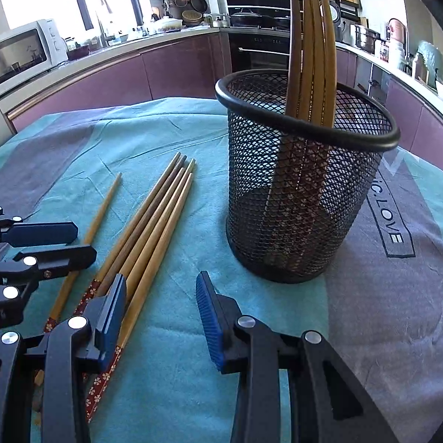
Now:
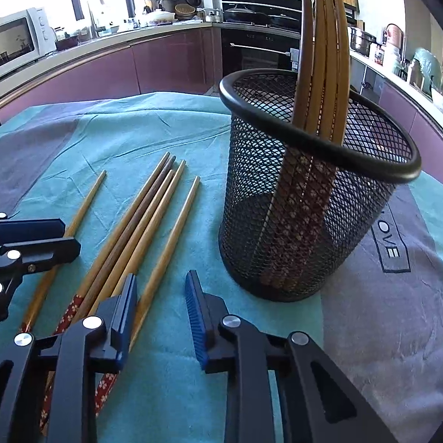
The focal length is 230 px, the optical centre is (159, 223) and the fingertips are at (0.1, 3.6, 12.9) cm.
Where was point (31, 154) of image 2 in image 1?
[48, 159]
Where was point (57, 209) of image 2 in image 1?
[76, 206]
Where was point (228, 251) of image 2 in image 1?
[234, 236]
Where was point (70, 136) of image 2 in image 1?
[86, 140]
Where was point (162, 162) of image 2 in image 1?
[173, 161]
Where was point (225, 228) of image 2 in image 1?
[231, 216]
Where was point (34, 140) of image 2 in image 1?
[51, 145]
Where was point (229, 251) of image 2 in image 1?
[235, 237]
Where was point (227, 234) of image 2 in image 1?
[233, 222]
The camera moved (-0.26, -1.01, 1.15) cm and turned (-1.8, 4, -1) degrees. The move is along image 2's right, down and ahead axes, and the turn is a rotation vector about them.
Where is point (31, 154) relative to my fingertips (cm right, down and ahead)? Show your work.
Same point in image 1: (48, 159)
Lens distortion: too large to triangulate
Estimated depth ≈ 22.4 cm
Right of the camera ≈ -14.6 cm
Down from the camera ≈ -7.9 cm
Offset = (right, down, depth) − fingertips = (-14.6, -7.9, 22.4) − (0.1, 3.6, 12.9) = (-14.7, -11.5, 9.5) cm
Between the fingers? no
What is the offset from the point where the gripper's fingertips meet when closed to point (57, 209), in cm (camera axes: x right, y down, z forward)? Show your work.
Same point in image 1: (76, 206)
Lens distortion: small
Corrected for the turn = (76, 206) rotated by (1.8, -4, 1) degrees = (57, 196)
Shift in y = 196 − 209 = -13 px
Pixels from centre = 196 − 223 = -27 px
Depth = (focal length × move down − pixels from centre × move ahead) ÷ shift = (230 × (-1.01) − (-27) × 1.15) ÷ (-13) = (-232.3 − (-31.05)) ÷ (-13) = -201.25 ÷ (-13) = 15.5 cm
Right of the camera ≈ -7.4 cm
Down from the camera ≈ -1.1 cm
Offset = (right, down, depth) − fingertips = (-7.4, -1.1, 15.5) − (0.1, 3.6, 12.9) = (-7.5, -4.7, 2.6) cm
Between the fingers? no
